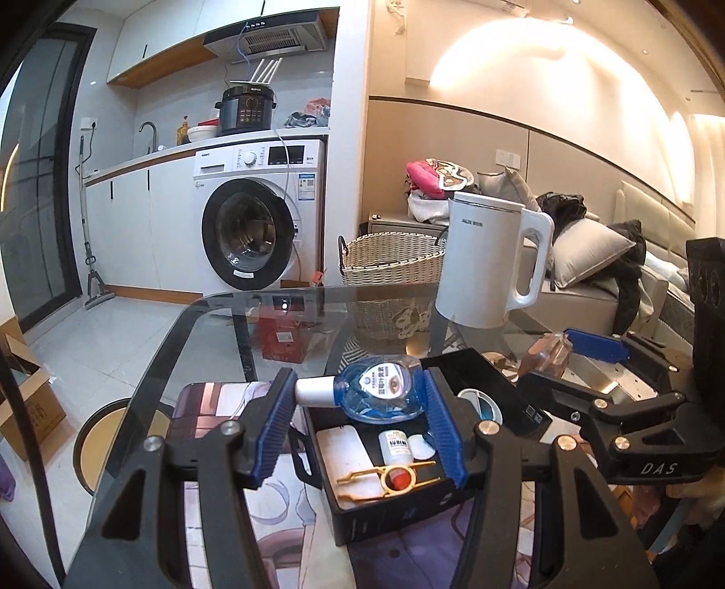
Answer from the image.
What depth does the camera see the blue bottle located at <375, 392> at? Approx. 108 mm
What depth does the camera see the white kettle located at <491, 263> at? Approx. 419 mm
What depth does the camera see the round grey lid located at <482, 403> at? Approx. 225 mm
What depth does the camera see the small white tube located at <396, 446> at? Approx. 215 mm
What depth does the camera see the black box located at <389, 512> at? Approx. 130 mm
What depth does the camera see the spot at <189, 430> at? Approx. 224 mm
